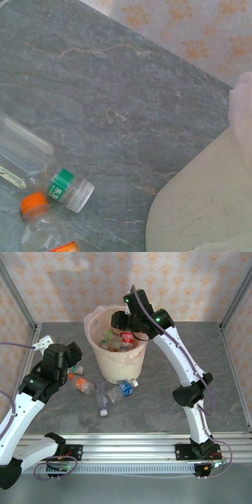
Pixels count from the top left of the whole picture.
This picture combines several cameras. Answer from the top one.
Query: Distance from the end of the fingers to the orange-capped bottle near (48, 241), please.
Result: around 26 cm
